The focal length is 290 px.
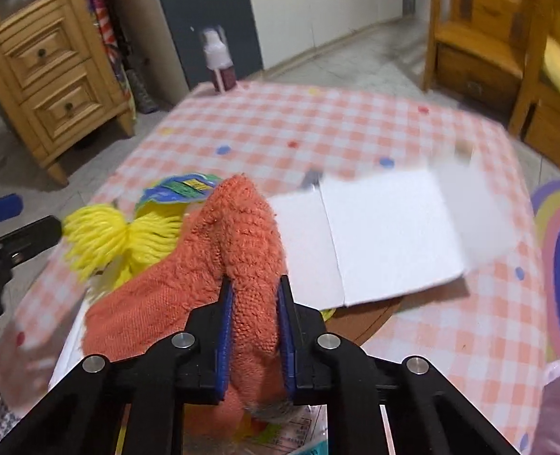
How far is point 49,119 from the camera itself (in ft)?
2.54

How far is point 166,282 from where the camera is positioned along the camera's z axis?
0.12 m

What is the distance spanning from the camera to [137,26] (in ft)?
2.95

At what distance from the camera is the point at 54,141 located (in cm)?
83.6

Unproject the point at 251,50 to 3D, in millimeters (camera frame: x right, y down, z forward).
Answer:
(-108, -760, 1087)

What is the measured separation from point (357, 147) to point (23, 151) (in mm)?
2063

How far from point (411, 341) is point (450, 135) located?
0.761ft

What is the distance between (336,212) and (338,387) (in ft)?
0.42

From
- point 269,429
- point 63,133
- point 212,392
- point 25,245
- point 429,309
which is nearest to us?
point 212,392

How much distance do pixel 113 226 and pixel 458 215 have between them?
8.35 inches

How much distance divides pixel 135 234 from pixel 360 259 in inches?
5.21

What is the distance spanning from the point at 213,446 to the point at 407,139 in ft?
1.02

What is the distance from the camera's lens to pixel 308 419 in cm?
14.1

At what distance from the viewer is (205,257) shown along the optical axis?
12.7 cm

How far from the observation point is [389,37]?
156.4cm

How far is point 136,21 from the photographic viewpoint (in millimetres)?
874

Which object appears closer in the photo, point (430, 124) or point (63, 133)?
point (430, 124)

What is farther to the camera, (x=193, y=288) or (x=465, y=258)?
(x=465, y=258)

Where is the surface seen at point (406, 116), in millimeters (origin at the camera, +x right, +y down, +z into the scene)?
(149, -125, 299)

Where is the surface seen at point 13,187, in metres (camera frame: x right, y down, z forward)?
(-1.432, -0.196, 1.083)

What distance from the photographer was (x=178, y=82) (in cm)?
102.3

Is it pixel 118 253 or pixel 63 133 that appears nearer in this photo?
pixel 118 253

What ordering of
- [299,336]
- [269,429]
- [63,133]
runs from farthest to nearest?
1. [63,133]
2. [269,429]
3. [299,336]
